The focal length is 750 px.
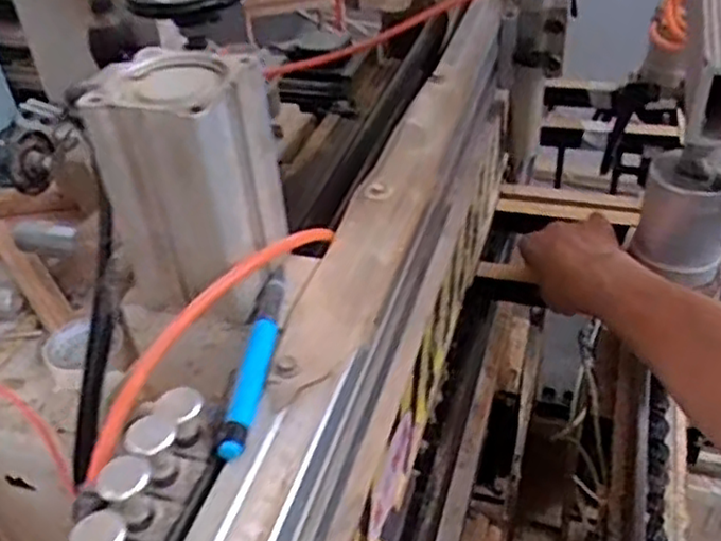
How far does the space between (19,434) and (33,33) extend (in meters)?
0.80

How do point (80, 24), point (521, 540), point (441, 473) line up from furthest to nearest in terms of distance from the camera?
point (521, 540) → point (80, 24) → point (441, 473)

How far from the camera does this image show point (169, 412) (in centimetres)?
32.1

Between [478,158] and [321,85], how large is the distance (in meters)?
0.36

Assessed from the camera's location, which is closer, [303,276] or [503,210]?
[303,276]

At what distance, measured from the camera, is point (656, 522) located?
70.3cm

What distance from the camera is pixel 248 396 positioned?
34.2 cm

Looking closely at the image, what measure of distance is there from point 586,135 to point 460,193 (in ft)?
1.18

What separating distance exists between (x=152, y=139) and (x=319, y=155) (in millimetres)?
684

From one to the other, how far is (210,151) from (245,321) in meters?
0.10

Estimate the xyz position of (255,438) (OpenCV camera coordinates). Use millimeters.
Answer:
(-46, 74, 332)

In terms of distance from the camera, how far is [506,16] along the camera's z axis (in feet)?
2.55

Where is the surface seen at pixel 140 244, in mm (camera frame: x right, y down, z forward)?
(-113, -13, 387)

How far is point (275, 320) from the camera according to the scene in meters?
0.39

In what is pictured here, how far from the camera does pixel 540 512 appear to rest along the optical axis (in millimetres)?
1631

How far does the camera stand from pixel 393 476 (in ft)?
1.75

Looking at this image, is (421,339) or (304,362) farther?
(421,339)

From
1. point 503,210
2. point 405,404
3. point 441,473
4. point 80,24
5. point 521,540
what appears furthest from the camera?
point 521,540

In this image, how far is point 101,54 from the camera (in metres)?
1.22

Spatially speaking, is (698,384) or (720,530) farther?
(720,530)

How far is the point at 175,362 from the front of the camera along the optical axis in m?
0.43

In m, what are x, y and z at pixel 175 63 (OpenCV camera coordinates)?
(-0.092, -0.103, 0.374)

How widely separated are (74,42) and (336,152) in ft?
2.03
